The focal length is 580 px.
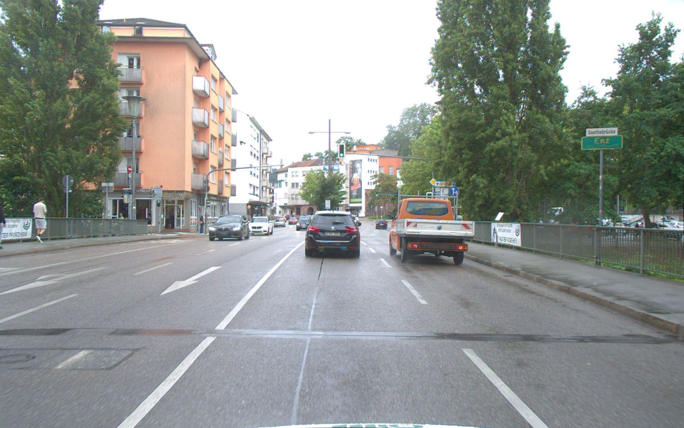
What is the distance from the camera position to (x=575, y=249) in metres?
16.9

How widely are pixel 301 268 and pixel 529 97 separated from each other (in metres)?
27.5

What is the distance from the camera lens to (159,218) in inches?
1995

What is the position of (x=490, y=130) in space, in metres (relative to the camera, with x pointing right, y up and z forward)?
(9.07, 4.84, 36.47)

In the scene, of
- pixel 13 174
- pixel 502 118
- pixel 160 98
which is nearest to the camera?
pixel 502 118

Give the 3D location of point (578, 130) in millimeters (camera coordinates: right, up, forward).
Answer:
(15388, 5128, 38444)

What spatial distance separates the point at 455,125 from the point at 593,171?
1057cm

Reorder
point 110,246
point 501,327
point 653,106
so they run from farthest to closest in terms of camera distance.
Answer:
point 653,106, point 110,246, point 501,327

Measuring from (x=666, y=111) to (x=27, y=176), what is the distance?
4146 centimetres

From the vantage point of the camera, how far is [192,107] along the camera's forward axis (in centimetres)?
5279

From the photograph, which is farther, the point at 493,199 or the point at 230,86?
the point at 230,86

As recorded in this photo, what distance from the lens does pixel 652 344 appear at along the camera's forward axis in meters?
6.85

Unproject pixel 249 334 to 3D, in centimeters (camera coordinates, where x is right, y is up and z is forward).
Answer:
(-121, -145, 709)

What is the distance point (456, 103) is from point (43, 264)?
93.8ft

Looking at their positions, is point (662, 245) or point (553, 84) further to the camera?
point (553, 84)

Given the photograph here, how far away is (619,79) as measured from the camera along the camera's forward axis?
41.5m

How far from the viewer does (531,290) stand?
10.9m

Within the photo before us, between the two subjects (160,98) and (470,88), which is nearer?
(470,88)

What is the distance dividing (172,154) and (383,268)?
40.3 metres

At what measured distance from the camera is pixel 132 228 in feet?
121

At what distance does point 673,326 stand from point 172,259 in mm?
12710

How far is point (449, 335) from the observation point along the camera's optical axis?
7181mm

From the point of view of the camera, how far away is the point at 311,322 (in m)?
7.67
